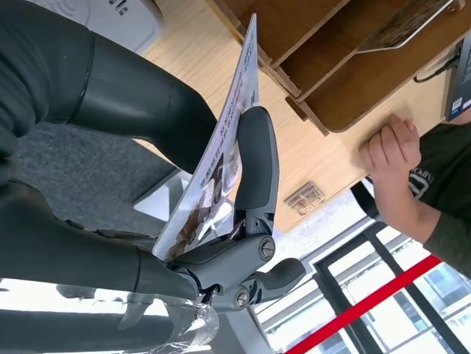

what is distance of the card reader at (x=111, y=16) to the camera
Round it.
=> The picture puts the card reader at (x=111, y=16) at a depth of 0.2 m.
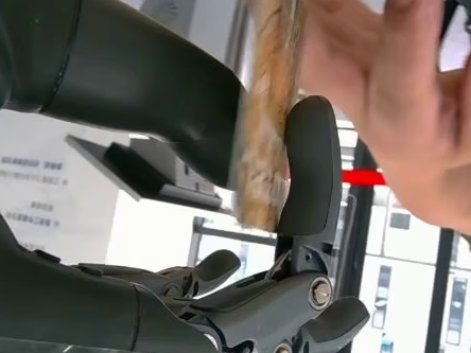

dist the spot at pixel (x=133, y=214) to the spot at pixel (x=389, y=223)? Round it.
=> A straight line from the spot at pixel (x=133, y=214) to the spot at pixel (x=389, y=223) would be 1.8 m long.
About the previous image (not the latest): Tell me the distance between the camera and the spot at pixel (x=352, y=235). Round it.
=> Along the camera's viewing axis, the spot at pixel (x=352, y=235) is 3.1 m out.
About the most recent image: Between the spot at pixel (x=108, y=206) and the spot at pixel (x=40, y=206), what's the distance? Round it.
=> A straight line from the spot at pixel (x=108, y=206) to the spot at pixel (x=40, y=206) would be 0.5 m long.
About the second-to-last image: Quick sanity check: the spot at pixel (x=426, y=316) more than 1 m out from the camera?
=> yes
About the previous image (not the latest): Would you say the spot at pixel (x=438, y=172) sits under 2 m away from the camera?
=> yes
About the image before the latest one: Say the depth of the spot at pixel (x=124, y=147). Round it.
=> The picture puts the spot at pixel (x=124, y=147) at a depth of 1.3 m.
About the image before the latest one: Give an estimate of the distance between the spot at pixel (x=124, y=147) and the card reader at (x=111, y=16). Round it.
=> The card reader at (x=111, y=16) lies at a distance from the spot at pixel (x=124, y=147) of about 1.1 m.
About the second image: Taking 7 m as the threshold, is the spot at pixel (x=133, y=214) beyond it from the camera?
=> no
